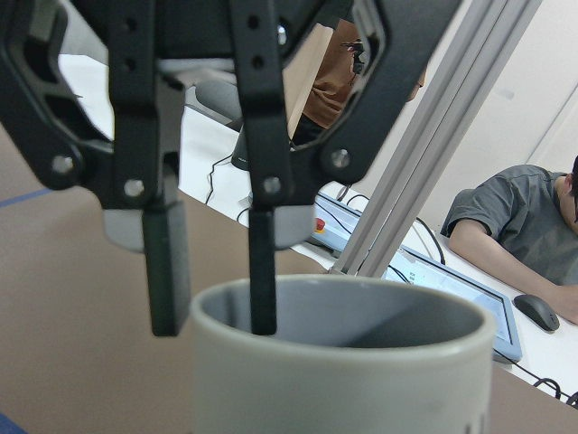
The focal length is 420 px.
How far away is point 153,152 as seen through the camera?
0.118 meters

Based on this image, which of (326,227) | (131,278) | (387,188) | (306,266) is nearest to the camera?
(131,278)

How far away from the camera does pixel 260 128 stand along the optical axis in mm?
114

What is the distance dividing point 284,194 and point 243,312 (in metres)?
0.051

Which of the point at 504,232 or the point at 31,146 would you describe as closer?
the point at 31,146

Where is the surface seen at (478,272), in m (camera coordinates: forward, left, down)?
(1.089, -0.490, 0.149)

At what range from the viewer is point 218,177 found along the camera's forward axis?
1.014 m

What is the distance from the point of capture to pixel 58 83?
0.120 m

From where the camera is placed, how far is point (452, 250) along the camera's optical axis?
1.151 m

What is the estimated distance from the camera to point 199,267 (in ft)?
1.706

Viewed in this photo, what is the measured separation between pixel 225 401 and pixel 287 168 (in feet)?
0.205

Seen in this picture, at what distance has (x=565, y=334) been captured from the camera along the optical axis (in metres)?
0.963

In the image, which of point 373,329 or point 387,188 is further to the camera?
point 387,188

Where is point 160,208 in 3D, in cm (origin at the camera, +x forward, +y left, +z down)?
(12.3, 3.8, -0.2)

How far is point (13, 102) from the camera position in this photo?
0.111m

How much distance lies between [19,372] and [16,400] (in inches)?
0.96

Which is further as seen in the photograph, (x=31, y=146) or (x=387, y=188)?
(x=387, y=188)

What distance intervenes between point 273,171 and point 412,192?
0.423m

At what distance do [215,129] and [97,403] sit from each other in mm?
1070

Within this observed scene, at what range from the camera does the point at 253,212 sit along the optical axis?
12.1 centimetres

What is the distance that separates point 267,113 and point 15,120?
0.068 m

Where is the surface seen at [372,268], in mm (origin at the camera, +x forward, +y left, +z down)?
(563, -111, 72)

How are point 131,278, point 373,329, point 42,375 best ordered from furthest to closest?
1. point 131,278
2. point 42,375
3. point 373,329
